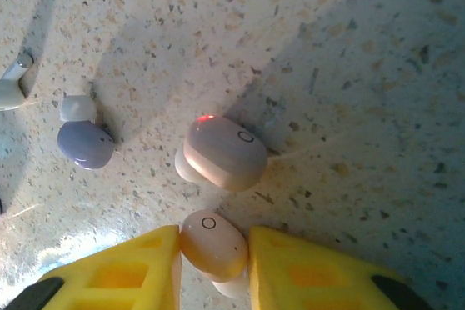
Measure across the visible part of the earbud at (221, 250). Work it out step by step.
True size ≈ 1.5 cm
Opposite edges: (200, 271), (239, 233)
Apparent size = √((239 - 200)² + (271 - 233)²) = 54 px
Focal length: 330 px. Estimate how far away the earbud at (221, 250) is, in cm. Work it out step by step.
Depth = focal length × true size / apparent size = 330 × 1.5 / 54 = 9.2 cm
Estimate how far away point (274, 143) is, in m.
0.081
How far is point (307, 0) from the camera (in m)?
0.066
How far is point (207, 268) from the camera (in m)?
0.086
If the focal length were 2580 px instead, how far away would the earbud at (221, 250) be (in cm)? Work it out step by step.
Depth = focal length × true size / apparent size = 2580 × 1.5 / 54 = 71.7 cm
